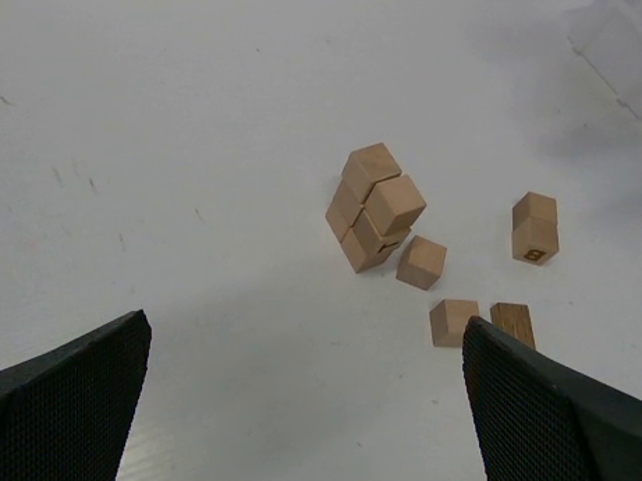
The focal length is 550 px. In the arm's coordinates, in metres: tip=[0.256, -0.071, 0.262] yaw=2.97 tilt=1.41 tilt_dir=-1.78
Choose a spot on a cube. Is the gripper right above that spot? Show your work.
Cube: at (396, 202)
Spot straight below the gripper: (227, 468)
Offset right in the picture ≈ 0.097 m
Offset up in the picture ≈ 0.174 m
Picture right, in the arm's axes = (cos(yaw), sin(yaw)) = (cos(2.97), sin(2.97)) = (-0.985, 0.171)
Picture up, in the arm's axes = (-sin(yaw), cos(yaw)) = (-0.171, -0.985)
Move = offset right × picture right + offset up × picture up = 0.097 × (-0.985, 0.171) + 0.174 × (-0.171, -0.985) = (-0.125, -0.155) m
Target = tip + move = (0.256, -0.071) + (-0.125, -0.155) = (0.131, -0.226) m
Length of the move = √((-0.125)² + (-0.155)²) = 0.199 m
Lined up (within 0.02 m)? 0.199 ≥ 0.02, so no
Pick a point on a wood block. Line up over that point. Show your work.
Wood block: at (419, 268)
Spot straight below the gripper: (227, 468)
Offset right in the picture ≈ 0.138 m
Offset up in the picture ≈ 0.158 m
Picture right, in the arm's axes = (cos(yaw), sin(yaw)) = (cos(2.97), sin(2.97)) = (-0.985, 0.171)
Picture up, in the arm's axes = (-sin(yaw), cos(yaw)) = (-0.171, -0.985)
Move = offset right × picture right + offset up × picture up = 0.138 × (-0.985, 0.171) + 0.158 × (-0.171, -0.985) = (-0.163, -0.132) m
Target = tip + move = (0.256, -0.071) + (-0.163, -0.132) = (0.093, -0.203) m
Length of the move = √((-0.163)² + (-0.132)²) = 0.210 m
Lined up before the move (within 0.02 m)? 0.210 ≥ 0.02, so no
